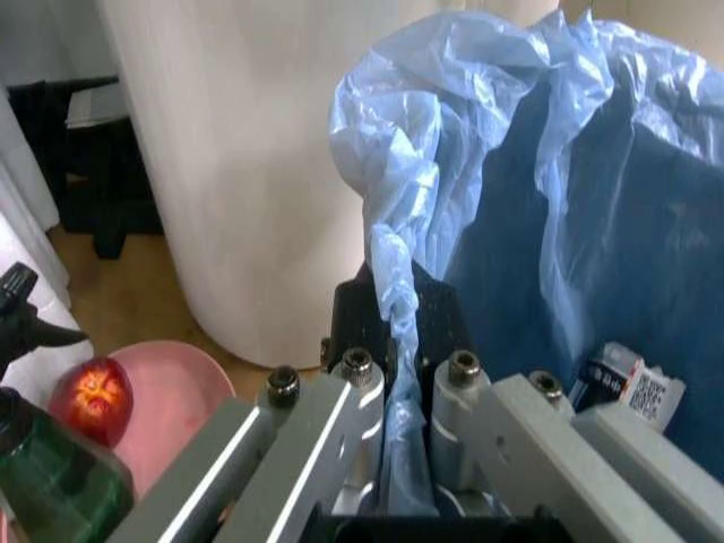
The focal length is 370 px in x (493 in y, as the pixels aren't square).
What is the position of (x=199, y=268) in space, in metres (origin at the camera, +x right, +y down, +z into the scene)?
(-0.176, -0.004, 0.404)

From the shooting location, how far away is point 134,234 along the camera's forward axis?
1.791 ft

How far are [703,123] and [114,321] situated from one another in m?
0.566

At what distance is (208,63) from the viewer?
25.5 cm

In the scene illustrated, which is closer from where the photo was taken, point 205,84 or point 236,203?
point 205,84

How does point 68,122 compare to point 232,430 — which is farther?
point 68,122

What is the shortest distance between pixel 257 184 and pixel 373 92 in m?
0.208

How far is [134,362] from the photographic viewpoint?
0.427m

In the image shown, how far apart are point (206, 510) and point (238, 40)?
234mm

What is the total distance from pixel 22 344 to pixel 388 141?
268mm

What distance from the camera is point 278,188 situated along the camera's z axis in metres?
0.309

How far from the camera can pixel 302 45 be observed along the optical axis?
0.241m

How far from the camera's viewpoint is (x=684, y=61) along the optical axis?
0.154 m

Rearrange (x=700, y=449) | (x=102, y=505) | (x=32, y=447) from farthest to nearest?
(x=102, y=505) → (x=32, y=447) → (x=700, y=449)

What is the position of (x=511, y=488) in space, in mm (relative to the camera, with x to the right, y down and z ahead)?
(32, 33, 75)

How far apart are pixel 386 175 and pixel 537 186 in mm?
105

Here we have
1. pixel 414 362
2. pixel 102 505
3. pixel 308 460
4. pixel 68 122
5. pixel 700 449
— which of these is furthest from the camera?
pixel 68 122

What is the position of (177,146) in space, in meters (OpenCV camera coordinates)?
(-0.157, -0.082, 0.314)

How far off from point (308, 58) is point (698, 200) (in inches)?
8.77

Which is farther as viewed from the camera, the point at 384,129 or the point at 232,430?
the point at 384,129

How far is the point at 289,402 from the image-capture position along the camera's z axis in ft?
0.298

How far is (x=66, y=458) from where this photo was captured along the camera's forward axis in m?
0.279

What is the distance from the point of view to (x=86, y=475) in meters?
0.298
